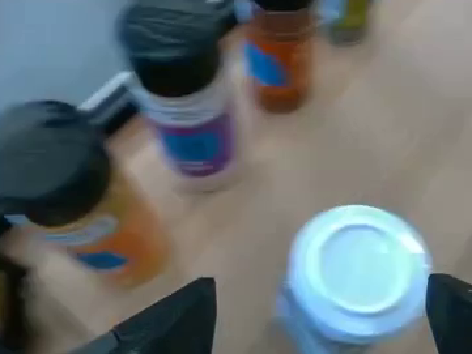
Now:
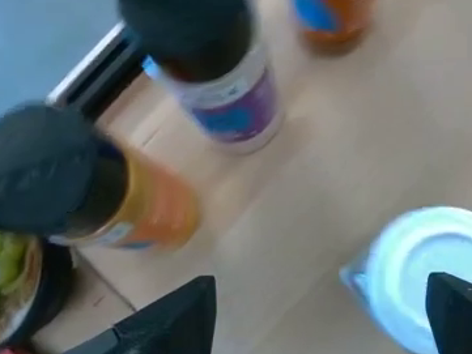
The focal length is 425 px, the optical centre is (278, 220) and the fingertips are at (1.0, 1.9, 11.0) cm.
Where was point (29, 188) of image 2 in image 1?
[28, 162]
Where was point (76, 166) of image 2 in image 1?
[72, 147]
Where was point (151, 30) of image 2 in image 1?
[139, 46]
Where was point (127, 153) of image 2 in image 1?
[112, 156]
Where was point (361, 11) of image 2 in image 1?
[305, 73]
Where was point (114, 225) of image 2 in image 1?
[99, 215]
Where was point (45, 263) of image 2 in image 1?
[6, 301]
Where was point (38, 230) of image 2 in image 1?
[25, 206]
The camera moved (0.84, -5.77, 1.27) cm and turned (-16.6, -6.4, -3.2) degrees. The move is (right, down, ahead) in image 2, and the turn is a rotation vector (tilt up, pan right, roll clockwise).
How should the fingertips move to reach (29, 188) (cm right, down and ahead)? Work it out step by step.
Match in image 1: (28, 162)
Lens distortion: small
With the camera's turn undone = (28, 162) rotated by (16.6, 6.4, 3.2) degrees = (77, 22)
Disparity in y = 22 - 188 = -166 px
Pixels from centre = 22 - 220 = -198 px
Depth = (focal length * move down - pixels from centre * move ahead) / disparity = (425 * (-5.77) - (-198) * 1.27) / (-166) = (-2452.25 - (-251.46)) / (-166) = -2200.79 / (-166) = 13.3 cm
Right of the camera = (x - centre x) * depth / focal length = (29 - 278) * 13.3 / 425 = -7.8 cm
Down from the camera = (y - centre y) * depth / focal length = (188 - 220) * 13.3 / 425 = -1.0 cm
From the fingertips = (right, down, depth) - fingertips = (-7.8, -1.0, 13.3) - (1.0, 1.9, 11.0) = (-8.8, -2.9, 2.3) cm
Would closing now pinch that exact spot? no
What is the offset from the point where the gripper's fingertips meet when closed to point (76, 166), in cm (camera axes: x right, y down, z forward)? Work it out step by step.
Match in image 1: (72, 147)
Lens distortion: small
With the camera's turn undone = (72, 147) rotated by (16.6, 6.4, 3.2) degrees = (119, 5)
Disparity in y = 5 - 166 = -161 px
Pixels from centre = 5 - 220 = -215 px
Depth = (focal length * move down - pixels from centre * move ahead) / disparity = (425 * (-5.77) - (-215) * 1.27) / (-161) = (-2452.25 - (-273.05)) / (-161) = -2179.2 / (-161) = 13.5 cm
Right of the camera = (x - centre x) * depth / focal length = (76 - 278) * 13.5 / 425 = -6.4 cm
Down from the camera = (y - centre y) * depth / focal length = (166 - 220) * 13.5 / 425 = -1.7 cm
From the fingertips = (right, down, depth) - fingertips = (-6.4, -1.7, 13.5) - (1.0, 1.9, 11.0) = (-7.4, -3.6, 2.5) cm
Would closing now pinch that exact spot? no
